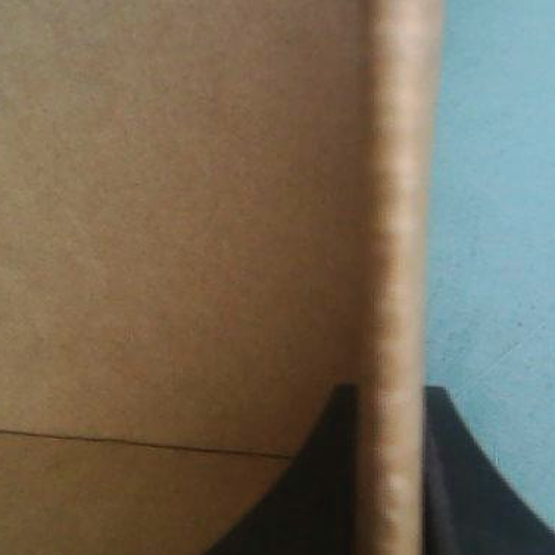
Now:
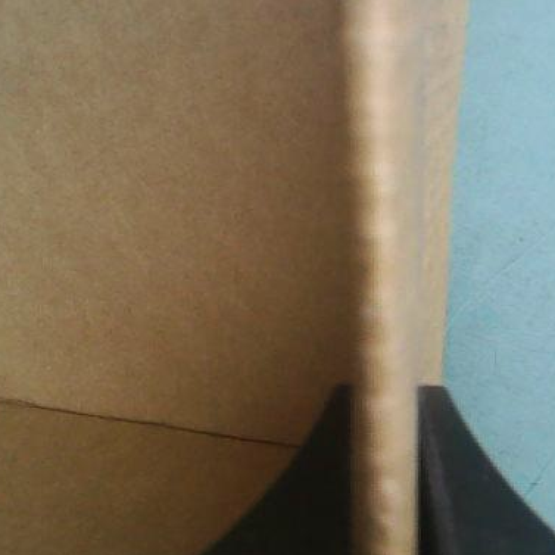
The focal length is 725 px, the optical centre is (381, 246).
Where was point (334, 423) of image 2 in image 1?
on the gripper
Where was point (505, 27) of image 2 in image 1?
[498, 105]
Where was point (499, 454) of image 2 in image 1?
out of view
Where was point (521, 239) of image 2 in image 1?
[520, 323]
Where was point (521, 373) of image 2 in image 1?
[523, 469]
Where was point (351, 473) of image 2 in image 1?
on the gripper
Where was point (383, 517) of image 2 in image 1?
moved
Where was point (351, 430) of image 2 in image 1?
on the gripper
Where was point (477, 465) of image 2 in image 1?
on the gripper
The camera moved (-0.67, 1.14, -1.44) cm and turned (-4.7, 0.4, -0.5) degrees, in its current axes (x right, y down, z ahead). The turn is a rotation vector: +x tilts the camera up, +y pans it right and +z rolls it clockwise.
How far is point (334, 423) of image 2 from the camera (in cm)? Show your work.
In image 1: it moves with the camera, so can't triangulate
Depth by eye ≈ 10.3 cm
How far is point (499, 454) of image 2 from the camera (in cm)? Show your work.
In image 1: out of view, so can't triangulate
Depth by eye ≈ 32.1 cm
